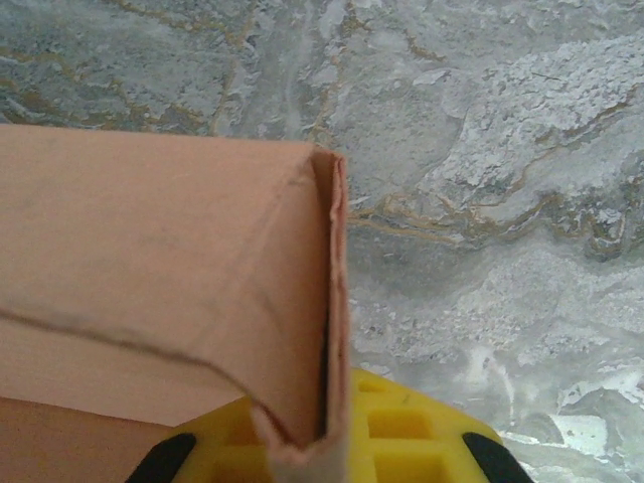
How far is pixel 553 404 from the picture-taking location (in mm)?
185

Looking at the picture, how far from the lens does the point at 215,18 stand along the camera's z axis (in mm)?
143

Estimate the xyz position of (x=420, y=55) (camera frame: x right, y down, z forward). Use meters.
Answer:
(0.039, -0.075, 0.157)

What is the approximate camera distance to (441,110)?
0.528 feet

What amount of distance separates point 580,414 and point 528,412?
0.093 feet

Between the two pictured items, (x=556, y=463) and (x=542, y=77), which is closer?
(x=542, y=77)

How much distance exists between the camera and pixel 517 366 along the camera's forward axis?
0.590 feet

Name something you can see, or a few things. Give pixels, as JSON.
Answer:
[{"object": "paper box", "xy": [152, 283]}]

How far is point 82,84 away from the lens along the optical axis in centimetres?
13.8

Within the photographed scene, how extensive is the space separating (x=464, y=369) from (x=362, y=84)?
0.131 meters

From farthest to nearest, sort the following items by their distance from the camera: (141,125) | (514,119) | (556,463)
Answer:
(556,463) > (514,119) > (141,125)

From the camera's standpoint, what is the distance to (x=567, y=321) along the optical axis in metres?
0.182

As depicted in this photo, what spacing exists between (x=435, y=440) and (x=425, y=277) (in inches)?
4.36

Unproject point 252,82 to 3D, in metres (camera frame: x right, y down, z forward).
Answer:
(-0.027, -0.060, 0.148)

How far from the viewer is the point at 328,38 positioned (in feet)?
0.494

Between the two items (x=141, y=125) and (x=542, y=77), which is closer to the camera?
(x=141, y=125)

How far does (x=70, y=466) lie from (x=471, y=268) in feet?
0.579

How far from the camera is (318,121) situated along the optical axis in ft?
0.503
